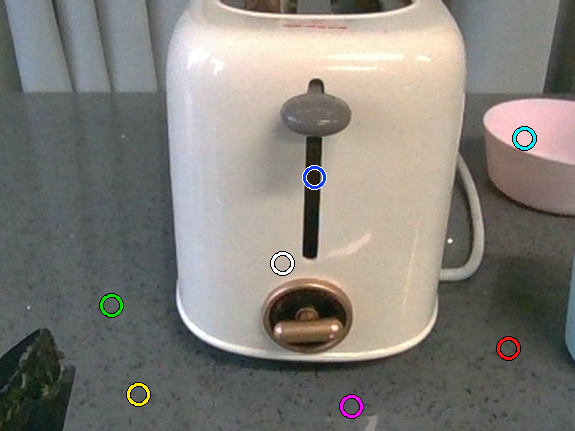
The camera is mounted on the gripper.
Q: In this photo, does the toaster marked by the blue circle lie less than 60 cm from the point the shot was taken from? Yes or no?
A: Yes
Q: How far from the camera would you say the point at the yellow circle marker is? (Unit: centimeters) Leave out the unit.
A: 29.5
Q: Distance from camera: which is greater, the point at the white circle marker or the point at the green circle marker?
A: point at the green circle marker
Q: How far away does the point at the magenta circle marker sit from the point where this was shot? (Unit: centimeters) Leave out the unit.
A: 29.4
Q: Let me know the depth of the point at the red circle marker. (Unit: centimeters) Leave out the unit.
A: 33.0
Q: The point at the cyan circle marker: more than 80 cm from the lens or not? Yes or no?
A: No
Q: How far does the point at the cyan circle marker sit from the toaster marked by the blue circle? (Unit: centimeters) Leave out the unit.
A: 32.3
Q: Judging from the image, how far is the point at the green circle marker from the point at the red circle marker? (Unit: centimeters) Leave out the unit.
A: 21.1
